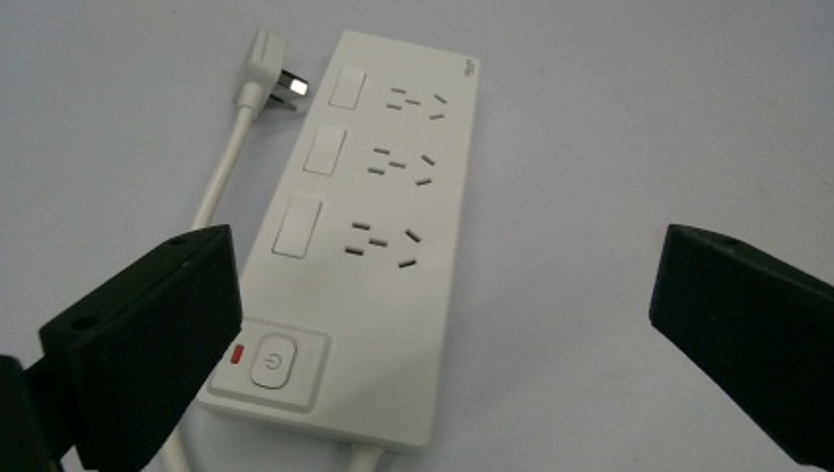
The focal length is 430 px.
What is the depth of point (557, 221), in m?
0.234
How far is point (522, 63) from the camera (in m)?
0.297
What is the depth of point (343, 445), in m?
0.168
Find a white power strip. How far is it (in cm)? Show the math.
Location: (368, 246)
Endpoints: (267, 211), (451, 279)
Span in pixels = sqrt((451 - 267)^2 + (279 - 211)^2) = 196 px
True span ≈ 8.6 cm
Distance = focal length * true span / span in pixels = 430 * 8.6 / 196 = 18.9 cm
